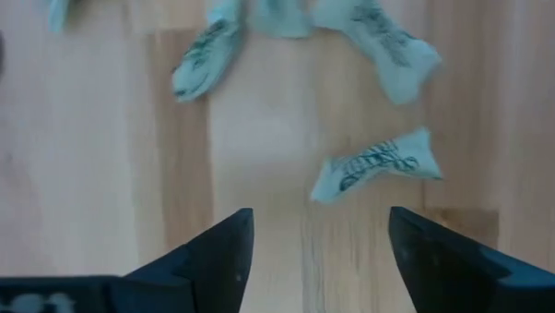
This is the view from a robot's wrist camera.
Q: The green sachet at <402, 157>, left or right of the fingertips, and how much in m? Format: JSON Use signs: + is right.
A: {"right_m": 0.033}
Q: From where this photo was taken, how far away is the green sachet at <402, 157> in m? Format: JSON
A: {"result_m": 0.123}
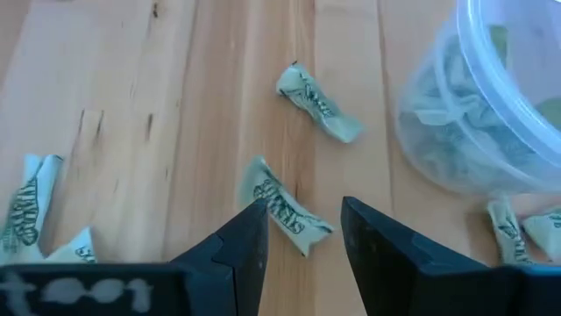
Q: From where this photo was taken, how far away is the green sachet at <304, 227> in m? Format: JSON
A: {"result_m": 0.141}
